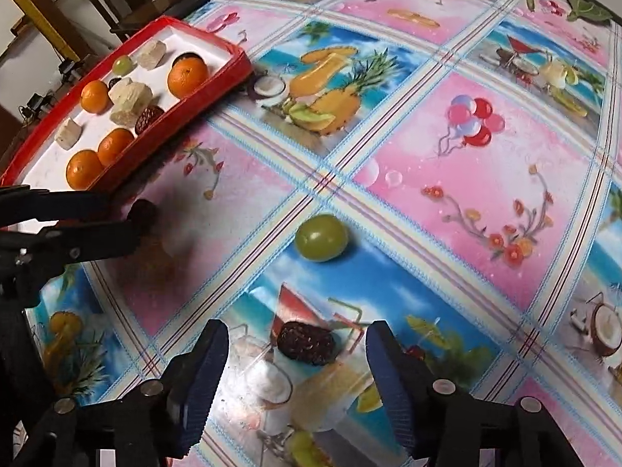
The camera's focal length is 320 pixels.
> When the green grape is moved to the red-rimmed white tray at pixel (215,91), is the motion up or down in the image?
up
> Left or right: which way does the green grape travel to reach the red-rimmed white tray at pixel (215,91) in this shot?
left
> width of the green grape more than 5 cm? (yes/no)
no
